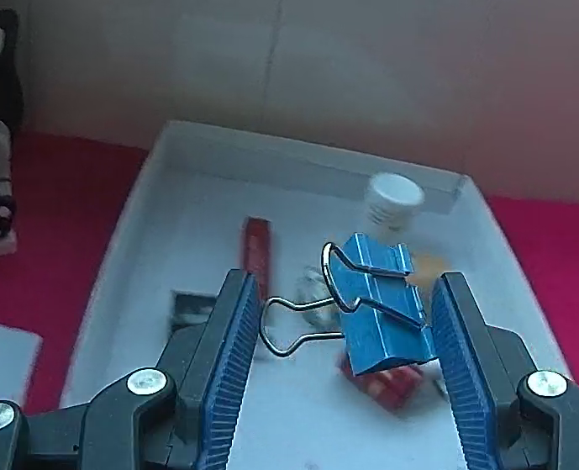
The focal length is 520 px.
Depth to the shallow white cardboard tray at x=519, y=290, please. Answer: approximately 12.6 inches
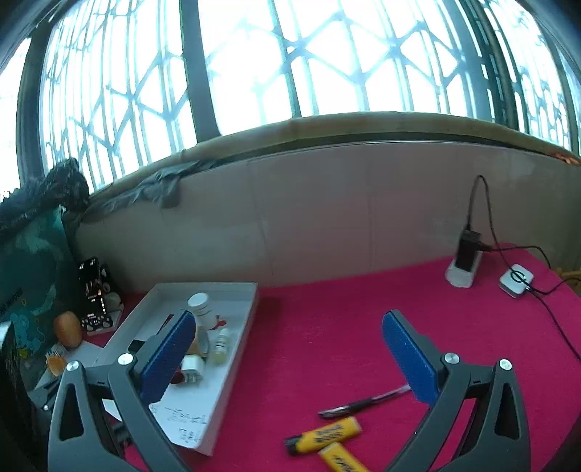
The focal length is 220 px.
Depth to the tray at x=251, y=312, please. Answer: approximately 13.8 inches
